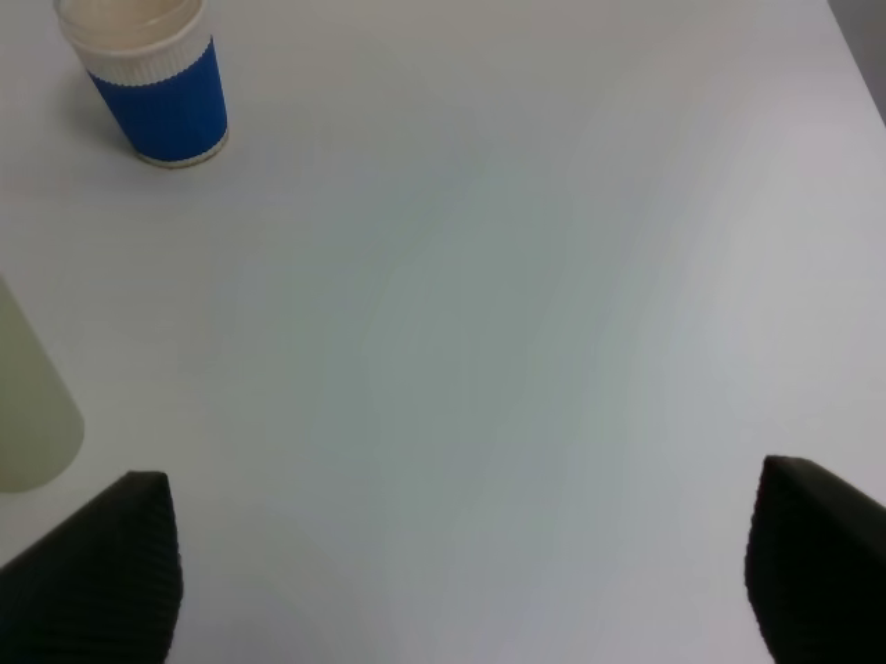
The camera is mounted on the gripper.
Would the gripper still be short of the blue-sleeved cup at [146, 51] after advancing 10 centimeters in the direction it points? Yep.
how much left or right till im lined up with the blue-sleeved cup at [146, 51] It comes to 14.7 centimeters to the left.
